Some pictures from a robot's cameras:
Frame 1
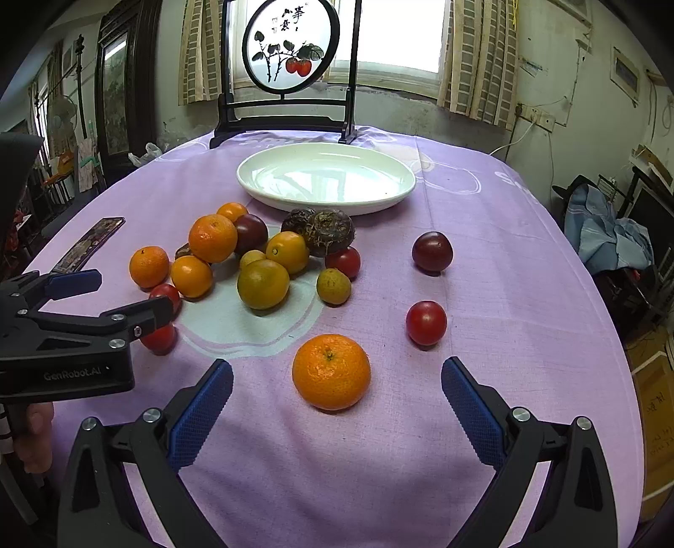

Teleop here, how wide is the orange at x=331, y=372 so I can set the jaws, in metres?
~0.045 m

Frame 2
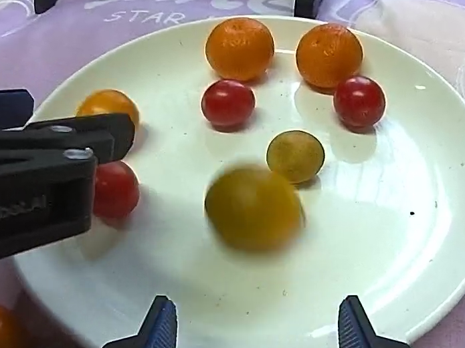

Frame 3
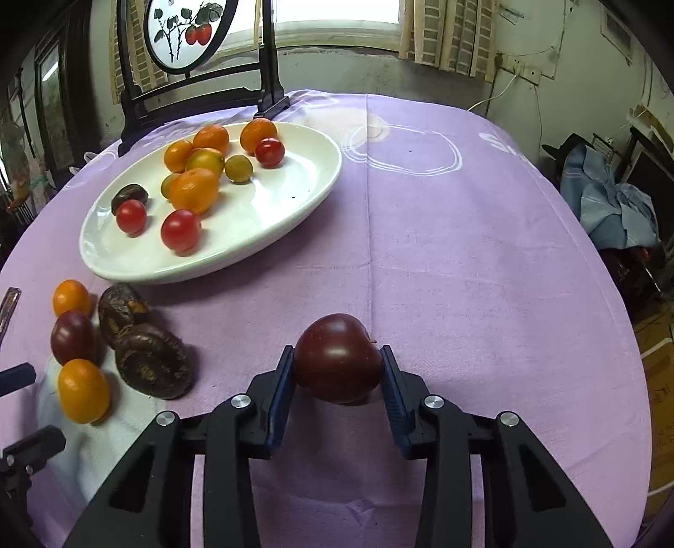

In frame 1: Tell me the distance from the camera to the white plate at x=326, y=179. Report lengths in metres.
~0.373 m

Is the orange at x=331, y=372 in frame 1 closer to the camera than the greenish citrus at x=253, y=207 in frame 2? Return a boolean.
true

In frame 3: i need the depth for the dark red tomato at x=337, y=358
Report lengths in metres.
~0.097 m

